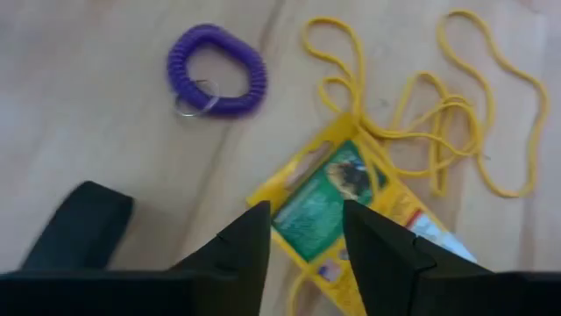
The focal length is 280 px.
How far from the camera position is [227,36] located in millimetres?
154

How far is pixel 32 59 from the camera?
140mm

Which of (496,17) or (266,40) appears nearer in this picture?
(266,40)

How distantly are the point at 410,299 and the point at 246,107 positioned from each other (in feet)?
0.378

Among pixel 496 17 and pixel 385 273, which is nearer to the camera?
pixel 385 273

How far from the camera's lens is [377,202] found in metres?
0.147

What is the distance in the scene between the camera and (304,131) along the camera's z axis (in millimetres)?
159

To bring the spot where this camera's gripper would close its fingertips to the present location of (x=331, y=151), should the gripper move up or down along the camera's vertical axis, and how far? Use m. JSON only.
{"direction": "up", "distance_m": 0.024}

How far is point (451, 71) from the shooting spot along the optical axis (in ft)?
0.612

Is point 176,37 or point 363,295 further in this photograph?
point 176,37

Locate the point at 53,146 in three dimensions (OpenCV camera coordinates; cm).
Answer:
(-10.9, -0.7, 13.4)

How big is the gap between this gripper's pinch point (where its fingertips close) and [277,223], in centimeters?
3.0

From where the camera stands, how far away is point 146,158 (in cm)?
14.0

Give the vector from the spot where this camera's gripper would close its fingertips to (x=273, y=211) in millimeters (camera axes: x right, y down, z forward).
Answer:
(-14, 5, 26)

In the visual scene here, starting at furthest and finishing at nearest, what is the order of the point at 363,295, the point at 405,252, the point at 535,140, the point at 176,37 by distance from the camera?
the point at 535,140 > the point at 176,37 > the point at 363,295 > the point at 405,252

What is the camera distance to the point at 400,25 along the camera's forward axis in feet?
0.612

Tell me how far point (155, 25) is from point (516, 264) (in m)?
0.249

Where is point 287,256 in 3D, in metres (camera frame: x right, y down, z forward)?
(0.002, 0.048, 0.144)

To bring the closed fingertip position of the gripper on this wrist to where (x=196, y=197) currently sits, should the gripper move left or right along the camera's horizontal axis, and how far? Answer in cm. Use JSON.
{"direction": "left", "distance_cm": 5.3}

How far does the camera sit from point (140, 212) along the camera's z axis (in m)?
0.135

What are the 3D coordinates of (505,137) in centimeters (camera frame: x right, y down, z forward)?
(14.6, -1.5, 18.4)

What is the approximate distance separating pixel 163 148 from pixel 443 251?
0.418 ft

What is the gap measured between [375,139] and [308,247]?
7.5cm

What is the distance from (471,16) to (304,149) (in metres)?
0.167

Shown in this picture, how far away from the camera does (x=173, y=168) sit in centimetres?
14.2

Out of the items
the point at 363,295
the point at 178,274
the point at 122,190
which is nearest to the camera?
the point at 178,274

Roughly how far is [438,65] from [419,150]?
0.062m
